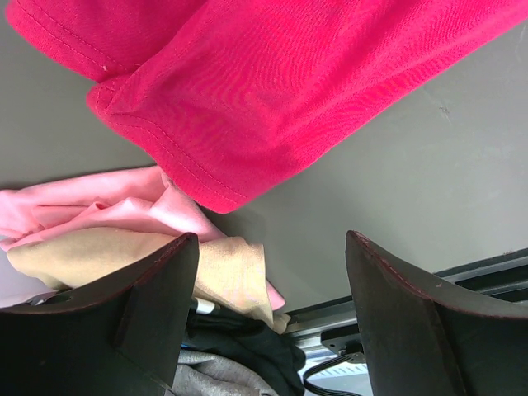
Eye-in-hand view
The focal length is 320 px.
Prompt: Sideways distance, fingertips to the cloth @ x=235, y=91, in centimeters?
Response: 1.6 cm to the left

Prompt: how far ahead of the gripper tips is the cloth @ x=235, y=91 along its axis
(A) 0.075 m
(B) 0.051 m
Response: (B)

